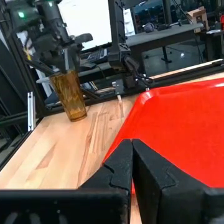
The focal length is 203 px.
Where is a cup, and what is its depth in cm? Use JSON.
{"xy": [70, 93], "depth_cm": 64.5}
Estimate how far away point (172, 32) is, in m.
1.10
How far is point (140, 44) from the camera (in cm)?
106.0
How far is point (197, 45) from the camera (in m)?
3.45
